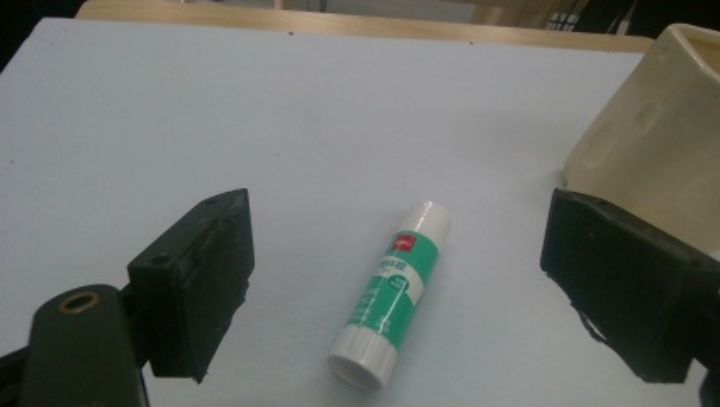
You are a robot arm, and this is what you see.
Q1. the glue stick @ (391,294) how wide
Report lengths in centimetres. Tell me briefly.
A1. 2.3 centimetres

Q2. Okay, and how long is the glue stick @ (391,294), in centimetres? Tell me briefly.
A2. 9.7 centimetres, roughly.

